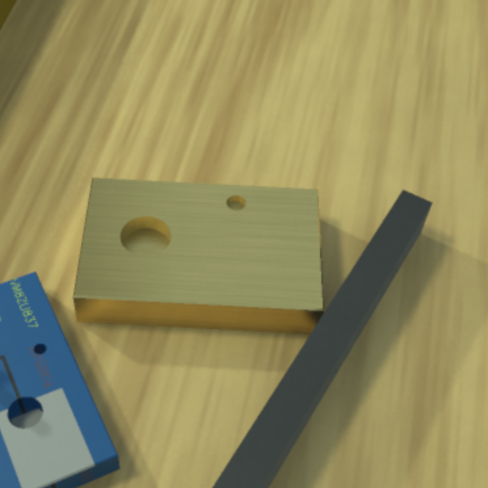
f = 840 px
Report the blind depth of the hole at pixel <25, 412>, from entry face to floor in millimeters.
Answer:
7
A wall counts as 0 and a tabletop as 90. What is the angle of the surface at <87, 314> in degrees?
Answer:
0
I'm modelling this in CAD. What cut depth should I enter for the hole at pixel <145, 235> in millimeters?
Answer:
7
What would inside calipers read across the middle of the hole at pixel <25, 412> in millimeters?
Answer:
11
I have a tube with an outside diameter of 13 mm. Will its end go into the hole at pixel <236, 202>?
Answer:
No
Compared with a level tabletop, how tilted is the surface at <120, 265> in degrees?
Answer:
0
